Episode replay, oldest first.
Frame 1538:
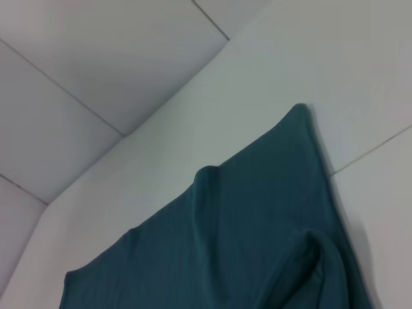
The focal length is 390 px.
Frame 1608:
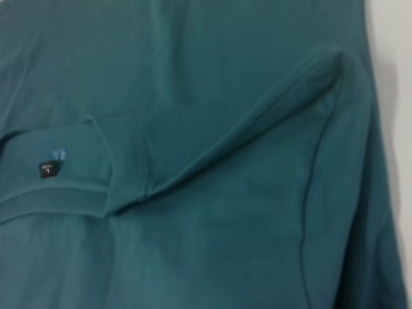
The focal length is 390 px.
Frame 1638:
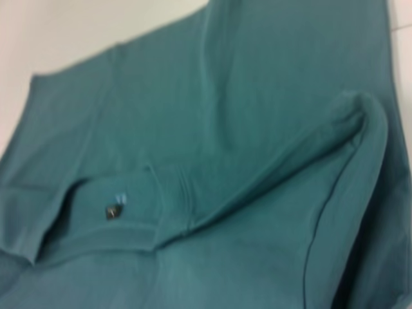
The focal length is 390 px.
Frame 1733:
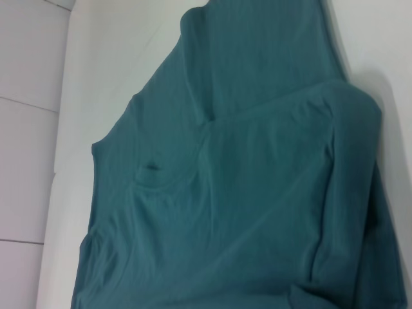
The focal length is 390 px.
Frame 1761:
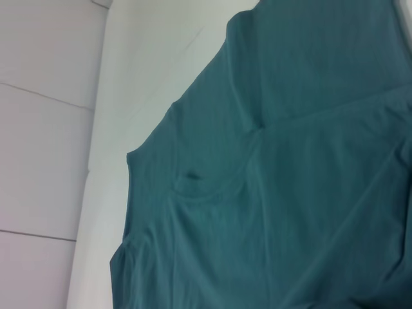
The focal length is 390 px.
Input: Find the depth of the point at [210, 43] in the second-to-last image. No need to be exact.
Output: Roughly 445 millimetres.
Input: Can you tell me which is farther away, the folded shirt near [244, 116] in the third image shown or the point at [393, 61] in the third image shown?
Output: Looks like the folded shirt near [244, 116] in the third image shown.
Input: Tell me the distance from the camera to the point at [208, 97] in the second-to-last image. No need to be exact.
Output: About 425 millimetres from the camera.
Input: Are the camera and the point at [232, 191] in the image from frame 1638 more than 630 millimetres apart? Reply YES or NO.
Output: NO
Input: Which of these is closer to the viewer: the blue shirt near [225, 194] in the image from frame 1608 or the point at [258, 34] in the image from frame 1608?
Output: The blue shirt near [225, 194] in the image from frame 1608 is closer to the camera.
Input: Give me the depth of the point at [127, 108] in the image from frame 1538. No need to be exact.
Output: Around 1033 millimetres.
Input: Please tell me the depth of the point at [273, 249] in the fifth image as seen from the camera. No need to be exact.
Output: 333 millimetres from the camera.
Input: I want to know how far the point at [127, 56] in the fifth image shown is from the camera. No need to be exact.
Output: Maybe 961 millimetres.
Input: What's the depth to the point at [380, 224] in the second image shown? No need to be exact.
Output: 218 millimetres.
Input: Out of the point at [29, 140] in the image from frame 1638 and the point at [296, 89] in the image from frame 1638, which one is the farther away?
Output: The point at [29, 140] in the image from frame 1638 is the farther one.
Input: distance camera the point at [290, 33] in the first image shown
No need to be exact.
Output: 685 millimetres, roughly.
